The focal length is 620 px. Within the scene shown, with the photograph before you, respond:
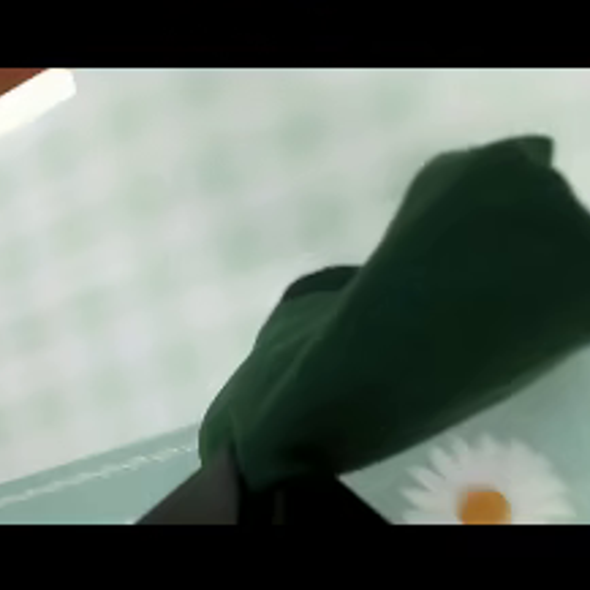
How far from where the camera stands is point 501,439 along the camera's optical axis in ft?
1.613

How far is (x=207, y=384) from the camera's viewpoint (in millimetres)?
568

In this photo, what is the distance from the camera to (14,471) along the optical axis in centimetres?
64.0

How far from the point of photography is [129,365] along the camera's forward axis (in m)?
0.594

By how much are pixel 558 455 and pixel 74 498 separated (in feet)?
1.490

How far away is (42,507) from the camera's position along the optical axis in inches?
24.78

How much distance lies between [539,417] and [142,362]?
35.0 cm

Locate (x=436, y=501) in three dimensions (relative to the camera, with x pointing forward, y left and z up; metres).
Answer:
(0.507, -0.115, -0.168)

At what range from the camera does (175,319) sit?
0.579 m

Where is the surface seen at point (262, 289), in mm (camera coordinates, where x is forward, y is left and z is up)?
(552, 29, 5)

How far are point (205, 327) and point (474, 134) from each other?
27.7 cm

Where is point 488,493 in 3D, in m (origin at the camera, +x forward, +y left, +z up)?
(0.495, -0.152, -0.157)

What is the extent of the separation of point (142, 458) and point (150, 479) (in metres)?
0.022

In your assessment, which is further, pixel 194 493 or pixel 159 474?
pixel 159 474

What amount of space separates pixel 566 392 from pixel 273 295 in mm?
244

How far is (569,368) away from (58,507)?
0.500 metres

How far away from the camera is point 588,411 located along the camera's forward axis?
473 mm

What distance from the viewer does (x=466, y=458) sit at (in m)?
0.499

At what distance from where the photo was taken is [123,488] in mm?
598

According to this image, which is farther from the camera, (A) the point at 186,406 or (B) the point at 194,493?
(A) the point at 186,406
